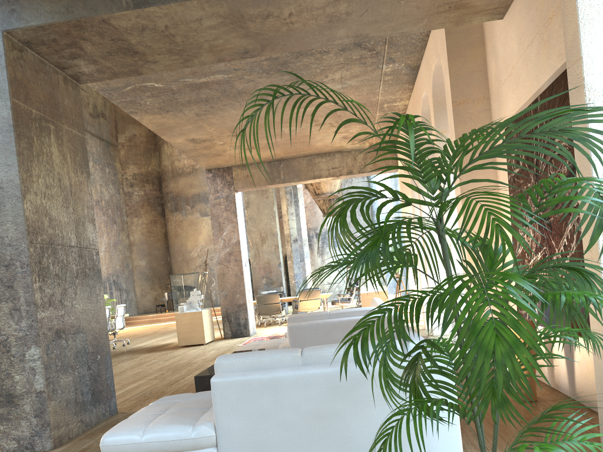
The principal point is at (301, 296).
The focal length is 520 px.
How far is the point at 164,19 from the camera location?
13.3 ft

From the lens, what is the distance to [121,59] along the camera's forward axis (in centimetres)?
463

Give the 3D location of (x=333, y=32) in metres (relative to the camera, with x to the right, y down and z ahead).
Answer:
(0.28, -2.32, 4.56)

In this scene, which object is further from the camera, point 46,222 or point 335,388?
point 46,222

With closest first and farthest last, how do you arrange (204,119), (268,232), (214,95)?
(214,95) < (204,119) < (268,232)

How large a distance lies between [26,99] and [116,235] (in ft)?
70.7

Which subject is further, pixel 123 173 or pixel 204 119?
pixel 123 173

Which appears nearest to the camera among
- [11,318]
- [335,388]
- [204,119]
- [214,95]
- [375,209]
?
[335,388]

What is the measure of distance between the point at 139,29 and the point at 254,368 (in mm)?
2982

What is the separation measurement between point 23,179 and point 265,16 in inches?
90.9

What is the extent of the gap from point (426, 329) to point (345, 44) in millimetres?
5174

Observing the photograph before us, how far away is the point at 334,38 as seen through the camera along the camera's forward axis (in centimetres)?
467

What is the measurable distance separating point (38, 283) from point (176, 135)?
5.54 m

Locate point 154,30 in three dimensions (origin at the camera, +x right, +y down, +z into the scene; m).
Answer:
(-1.19, -2.15, 4.20)

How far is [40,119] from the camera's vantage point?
4348 millimetres

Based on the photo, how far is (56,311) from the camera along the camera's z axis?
429cm

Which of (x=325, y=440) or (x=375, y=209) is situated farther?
(x=375, y=209)

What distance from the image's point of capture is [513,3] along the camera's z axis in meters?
4.34

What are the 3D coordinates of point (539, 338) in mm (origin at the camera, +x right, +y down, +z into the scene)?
(647, 115, 1408)

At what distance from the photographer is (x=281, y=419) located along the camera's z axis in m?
2.88

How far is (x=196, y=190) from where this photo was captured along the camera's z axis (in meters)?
25.4

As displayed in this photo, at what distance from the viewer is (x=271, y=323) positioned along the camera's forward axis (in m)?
14.2

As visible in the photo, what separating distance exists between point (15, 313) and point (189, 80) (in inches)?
159
